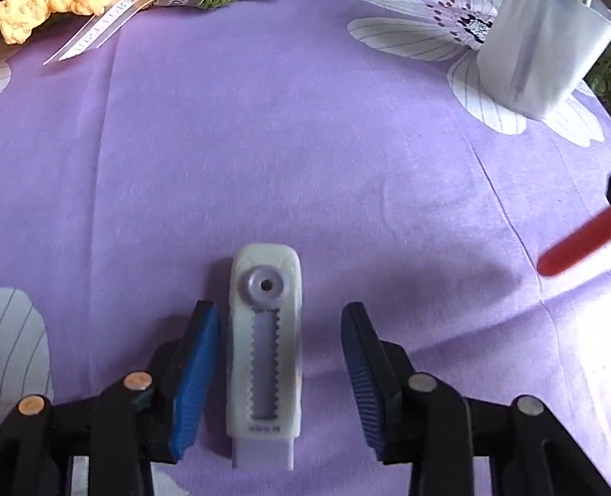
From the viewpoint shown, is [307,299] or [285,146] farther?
[285,146]

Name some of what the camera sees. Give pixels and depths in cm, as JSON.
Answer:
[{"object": "white correction tape", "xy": [265, 350], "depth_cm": 11.6}, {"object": "purple cloth", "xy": [284, 127], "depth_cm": 17.5}]

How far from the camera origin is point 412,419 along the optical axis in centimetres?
7.4

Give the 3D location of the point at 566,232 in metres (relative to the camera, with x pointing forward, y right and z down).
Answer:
(0.173, 0.150, -0.006)

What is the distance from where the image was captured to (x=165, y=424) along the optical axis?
70 millimetres

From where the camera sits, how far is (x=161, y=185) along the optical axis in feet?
0.500

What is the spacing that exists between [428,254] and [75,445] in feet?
0.479

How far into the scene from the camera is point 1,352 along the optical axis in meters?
0.109

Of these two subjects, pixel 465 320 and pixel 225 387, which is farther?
pixel 465 320

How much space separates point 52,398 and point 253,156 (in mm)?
136

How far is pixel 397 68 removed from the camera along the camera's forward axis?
0.209 meters

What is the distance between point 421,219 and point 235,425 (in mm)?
116

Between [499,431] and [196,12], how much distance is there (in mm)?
273

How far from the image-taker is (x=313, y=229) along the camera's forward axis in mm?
154

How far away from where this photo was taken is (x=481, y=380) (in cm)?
13.5

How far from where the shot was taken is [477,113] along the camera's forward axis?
0.664ft

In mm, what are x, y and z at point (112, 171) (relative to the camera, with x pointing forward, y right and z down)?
(152, -90, -35)

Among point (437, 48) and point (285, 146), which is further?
point (437, 48)
